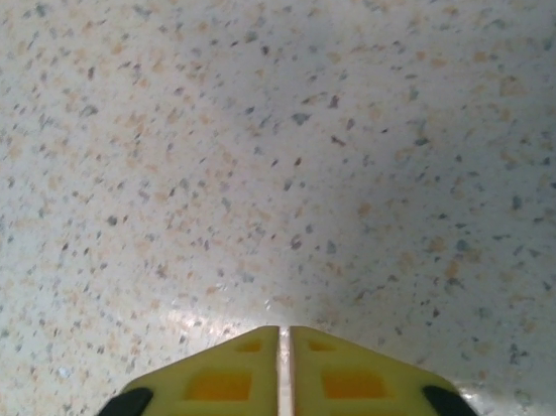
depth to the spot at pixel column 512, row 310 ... 9.5 centimetres
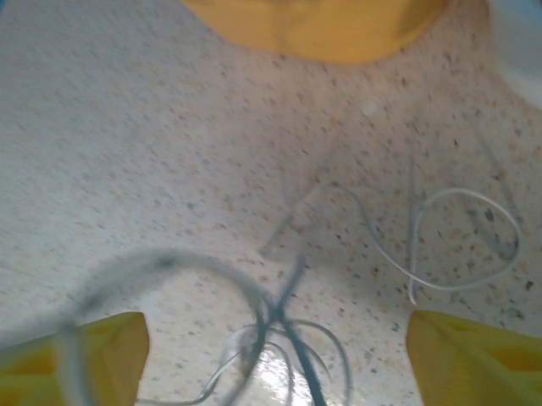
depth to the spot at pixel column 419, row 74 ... 15.6 centimetres
